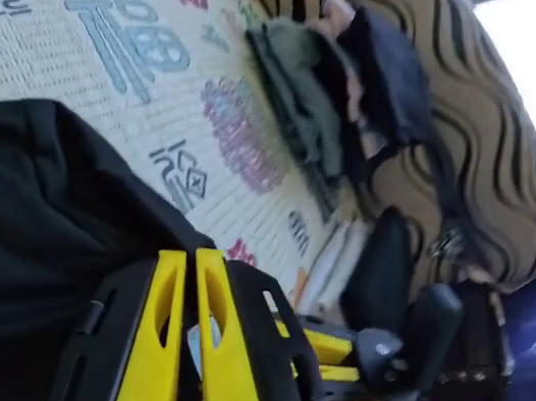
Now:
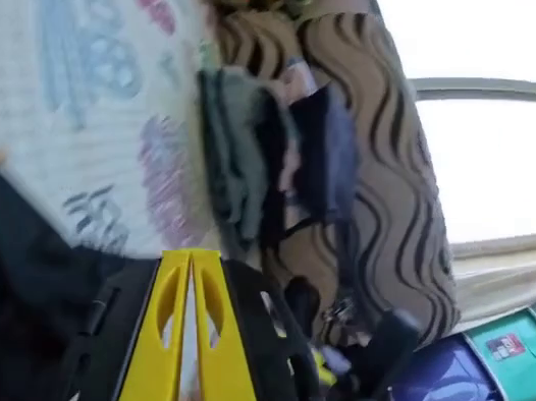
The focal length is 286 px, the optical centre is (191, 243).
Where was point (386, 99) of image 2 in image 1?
[438, 9]
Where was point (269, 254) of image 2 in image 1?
[362, 189]
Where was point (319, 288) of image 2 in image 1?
[420, 220]
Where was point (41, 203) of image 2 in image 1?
[130, 159]
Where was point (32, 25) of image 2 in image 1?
[86, 38]
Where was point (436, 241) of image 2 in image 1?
[531, 154]
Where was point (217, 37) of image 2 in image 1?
out of view
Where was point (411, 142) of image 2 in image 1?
[478, 50]
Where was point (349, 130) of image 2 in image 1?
[405, 49]
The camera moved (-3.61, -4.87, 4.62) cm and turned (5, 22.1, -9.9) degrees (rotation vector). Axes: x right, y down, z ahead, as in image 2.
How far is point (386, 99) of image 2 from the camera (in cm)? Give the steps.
In image 1: (438, 9)
Lens distortion: too large to triangulate
Depth ≈ 69.6 cm
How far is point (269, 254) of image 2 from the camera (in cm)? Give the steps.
In image 1: (362, 189)
Lens distortion: too large to triangulate
Depth ≈ 87.2 cm
